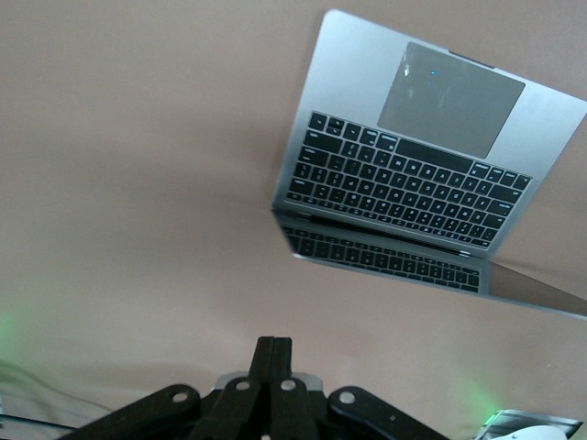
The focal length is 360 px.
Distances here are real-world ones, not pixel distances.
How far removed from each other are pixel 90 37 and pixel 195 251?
9.61 inches

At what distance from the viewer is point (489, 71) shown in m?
0.36

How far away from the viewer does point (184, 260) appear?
0.44 meters

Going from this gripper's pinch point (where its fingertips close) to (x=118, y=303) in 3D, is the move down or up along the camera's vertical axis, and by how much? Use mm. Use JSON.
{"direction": "down", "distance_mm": 44}

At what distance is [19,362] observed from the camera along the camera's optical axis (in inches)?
19.94

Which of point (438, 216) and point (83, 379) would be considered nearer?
point (438, 216)

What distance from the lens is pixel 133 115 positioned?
35.8 cm

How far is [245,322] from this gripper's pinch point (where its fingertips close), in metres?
0.35

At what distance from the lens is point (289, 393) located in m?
0.11

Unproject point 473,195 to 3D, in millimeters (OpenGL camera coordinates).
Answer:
(211, 34, -422)

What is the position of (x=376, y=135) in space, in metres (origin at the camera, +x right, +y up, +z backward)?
(0.085, 0.095, -0.378)

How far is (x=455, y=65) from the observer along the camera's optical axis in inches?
13.82

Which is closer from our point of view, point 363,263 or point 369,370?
point 363,263

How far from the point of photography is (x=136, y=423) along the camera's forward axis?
9.7cm

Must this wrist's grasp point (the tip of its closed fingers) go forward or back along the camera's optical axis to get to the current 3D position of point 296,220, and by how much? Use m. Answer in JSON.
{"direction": "forward", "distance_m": 0.247}

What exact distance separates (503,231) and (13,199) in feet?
1.91

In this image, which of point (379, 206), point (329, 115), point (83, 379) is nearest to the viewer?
point (329, 115)

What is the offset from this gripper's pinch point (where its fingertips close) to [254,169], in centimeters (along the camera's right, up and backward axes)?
(-3.6, 12.3, -22.9)

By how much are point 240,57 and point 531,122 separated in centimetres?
31.7

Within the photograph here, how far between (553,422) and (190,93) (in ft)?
2.73

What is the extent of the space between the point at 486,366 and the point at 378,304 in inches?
9.50

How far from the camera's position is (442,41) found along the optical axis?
0.34 metres

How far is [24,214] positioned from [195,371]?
0.31 metres

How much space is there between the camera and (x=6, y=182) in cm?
38.2

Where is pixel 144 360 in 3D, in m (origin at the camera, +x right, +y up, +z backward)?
(-0.223, -0.201, -0.520)

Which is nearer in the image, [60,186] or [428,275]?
[428,275]

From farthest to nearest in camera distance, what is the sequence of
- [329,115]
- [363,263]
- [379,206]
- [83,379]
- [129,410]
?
[83,379] > [379,206] > [329,115] > [363,263] > [129,410]
